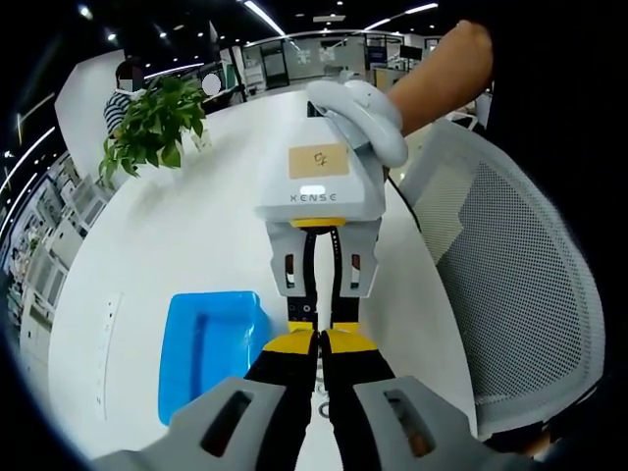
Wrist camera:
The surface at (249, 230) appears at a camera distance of 33.9 cm.
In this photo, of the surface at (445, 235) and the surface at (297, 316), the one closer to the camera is the surface at (297, 316).
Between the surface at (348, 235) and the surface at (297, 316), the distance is 7.7 cm.
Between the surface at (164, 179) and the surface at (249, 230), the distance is 53.3 cm.
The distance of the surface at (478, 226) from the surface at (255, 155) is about 55.2 cm.
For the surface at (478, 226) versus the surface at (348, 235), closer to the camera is the surface at (348, 235).
